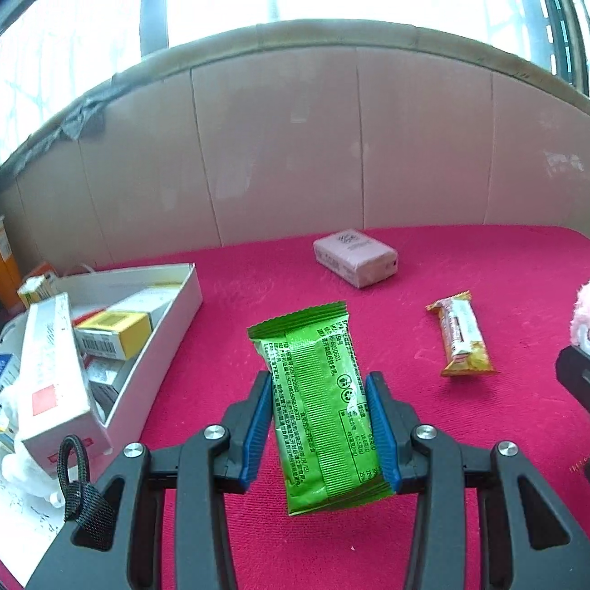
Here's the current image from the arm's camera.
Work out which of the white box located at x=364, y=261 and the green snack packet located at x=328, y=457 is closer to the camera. The green snack packet.
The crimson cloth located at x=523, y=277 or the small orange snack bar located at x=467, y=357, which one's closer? The small orange snack bar.
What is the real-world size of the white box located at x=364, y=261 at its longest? 79 millimeters.
